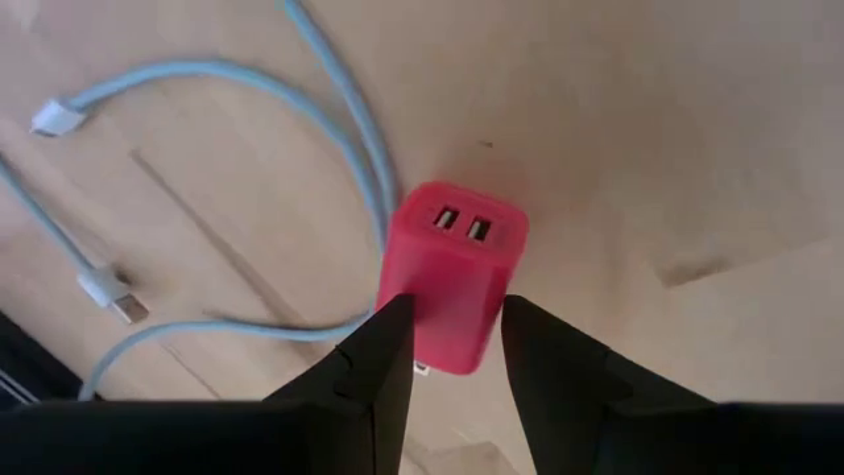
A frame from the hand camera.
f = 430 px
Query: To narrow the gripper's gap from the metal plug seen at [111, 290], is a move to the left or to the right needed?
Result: Left.
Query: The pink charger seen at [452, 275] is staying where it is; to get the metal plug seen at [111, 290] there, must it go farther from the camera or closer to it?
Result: Closer.
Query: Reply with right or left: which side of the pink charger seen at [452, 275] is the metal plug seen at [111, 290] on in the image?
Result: Left.
